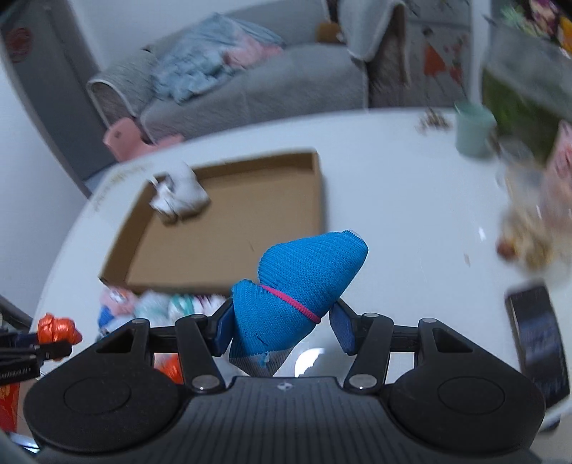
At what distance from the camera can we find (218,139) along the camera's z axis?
58.2cm

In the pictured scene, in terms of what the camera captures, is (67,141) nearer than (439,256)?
No

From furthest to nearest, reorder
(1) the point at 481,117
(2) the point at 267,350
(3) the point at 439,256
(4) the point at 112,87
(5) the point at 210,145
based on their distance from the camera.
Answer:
1. (4) the point at 112,87
2. (5) the point at 210,145
3. (1) the point at 481,117
4. (3) the point at 439,256
5. (2) the point at 267,350

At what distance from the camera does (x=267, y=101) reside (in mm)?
1100

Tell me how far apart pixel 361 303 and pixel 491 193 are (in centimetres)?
28.5

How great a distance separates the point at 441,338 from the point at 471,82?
5.756 feet

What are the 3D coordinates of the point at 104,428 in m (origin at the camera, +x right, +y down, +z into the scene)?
(-0.036, 0.037, 0.034)

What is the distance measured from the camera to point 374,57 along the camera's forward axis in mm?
918

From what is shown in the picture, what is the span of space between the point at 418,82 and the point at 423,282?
1401mm

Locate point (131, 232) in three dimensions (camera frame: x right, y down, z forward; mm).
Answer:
(-253, -17, 390)

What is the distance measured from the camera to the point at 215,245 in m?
0.375

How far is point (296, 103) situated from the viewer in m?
1.107

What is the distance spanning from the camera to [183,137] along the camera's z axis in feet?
4.037

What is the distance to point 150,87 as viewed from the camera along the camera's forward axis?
1239mm

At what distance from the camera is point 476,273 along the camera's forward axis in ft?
0.859

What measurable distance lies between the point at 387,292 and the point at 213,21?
5.572 ft

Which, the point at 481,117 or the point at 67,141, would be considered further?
the point at 67,141

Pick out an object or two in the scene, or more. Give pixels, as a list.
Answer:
- snack container (529, 228)
- phone (540, 336)
- pink band (292, 301)
